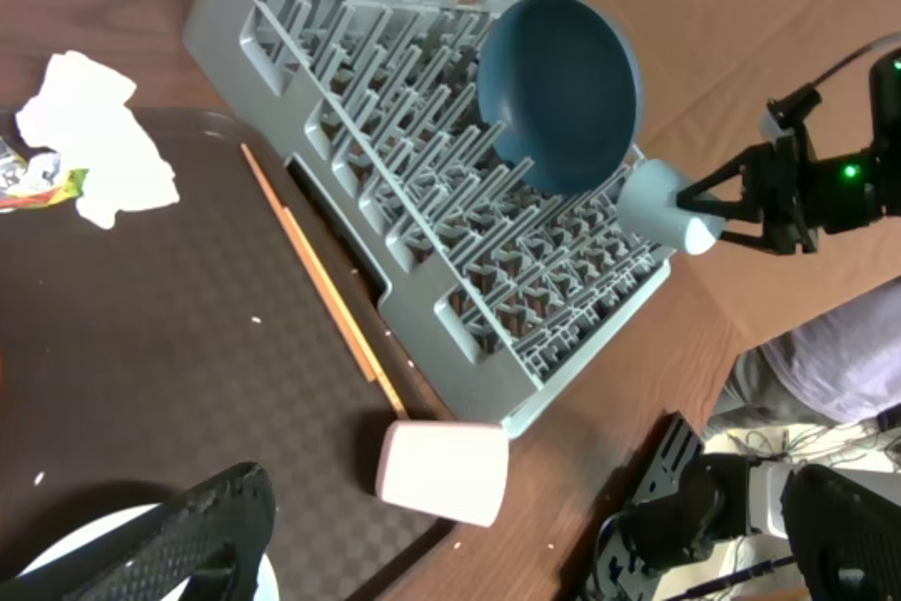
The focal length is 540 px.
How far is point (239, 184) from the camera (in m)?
0.454
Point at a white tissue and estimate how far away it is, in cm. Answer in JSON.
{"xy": [74, 119], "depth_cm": 37.0}
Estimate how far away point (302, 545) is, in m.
0.357
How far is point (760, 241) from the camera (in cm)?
49.8
